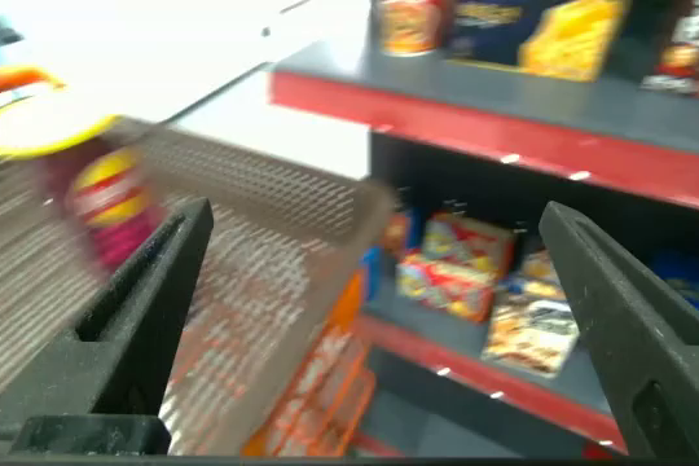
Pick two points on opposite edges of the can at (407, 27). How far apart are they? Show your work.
Physical size: about 7.5 cm
Edge pixels: (381, 27), (442, 27)
Size in pixels = 442 - 381 = 61 px
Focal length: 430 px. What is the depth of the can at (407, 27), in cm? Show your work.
Distance from the camera = focal length * physical size / size in pixels = 430 * 7.5 / 61 = 52.9 cm
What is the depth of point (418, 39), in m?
0.51
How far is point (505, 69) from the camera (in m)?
0.49
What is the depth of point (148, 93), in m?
1.78
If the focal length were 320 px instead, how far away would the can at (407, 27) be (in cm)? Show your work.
Distance from the camera = focal length * physical size / size in pixels = 320 * 7.5 / 61 = 39.3 cm
